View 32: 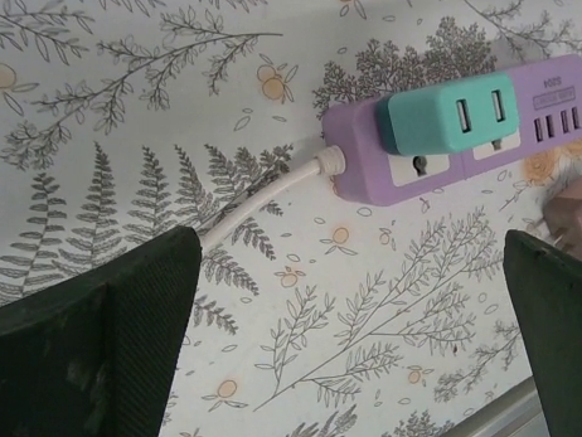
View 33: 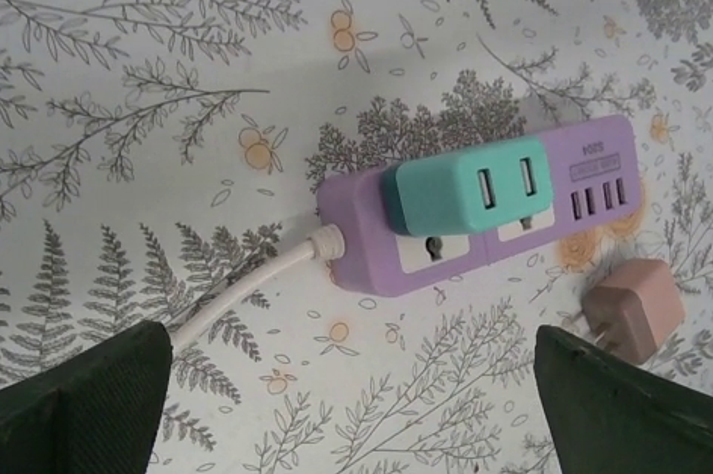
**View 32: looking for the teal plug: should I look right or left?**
right

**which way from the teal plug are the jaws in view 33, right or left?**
left

